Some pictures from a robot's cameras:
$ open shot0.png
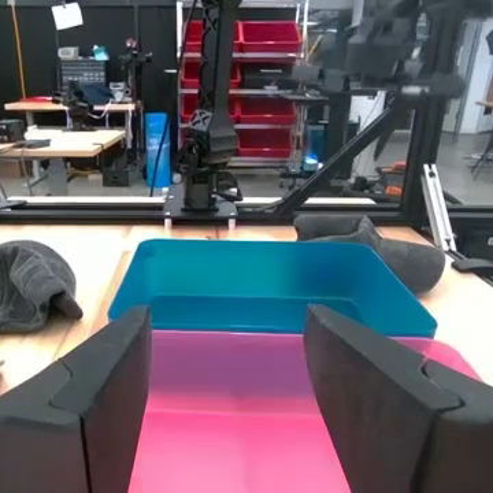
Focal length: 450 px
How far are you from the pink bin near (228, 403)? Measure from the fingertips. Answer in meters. 0.261 m.
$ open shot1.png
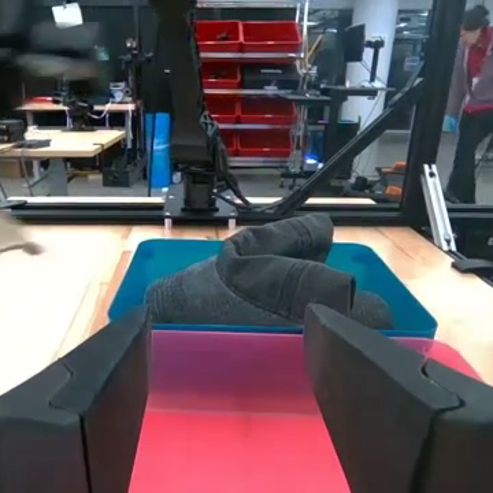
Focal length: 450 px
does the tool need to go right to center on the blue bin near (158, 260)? No.
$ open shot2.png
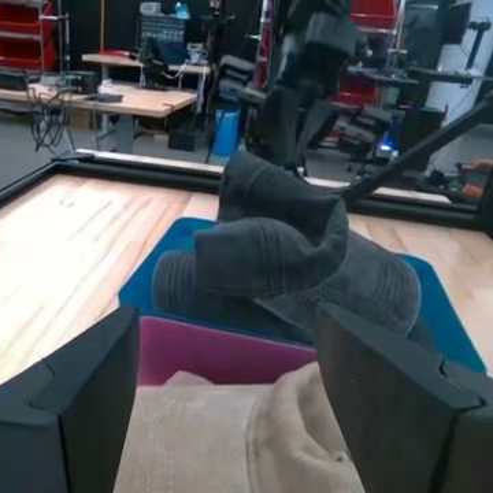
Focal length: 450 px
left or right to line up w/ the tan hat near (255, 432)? Right.
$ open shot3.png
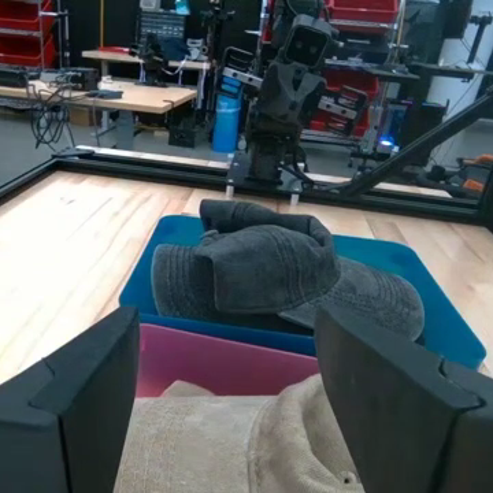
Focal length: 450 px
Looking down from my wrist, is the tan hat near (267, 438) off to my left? No.
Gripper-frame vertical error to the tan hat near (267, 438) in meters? Down by 0.114 m.
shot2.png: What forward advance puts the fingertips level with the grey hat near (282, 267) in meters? 0.227 m.
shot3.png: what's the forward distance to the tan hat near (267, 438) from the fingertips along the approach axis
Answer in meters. 0.085 m.
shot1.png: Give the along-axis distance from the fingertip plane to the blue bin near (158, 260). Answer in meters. 0.384 m.
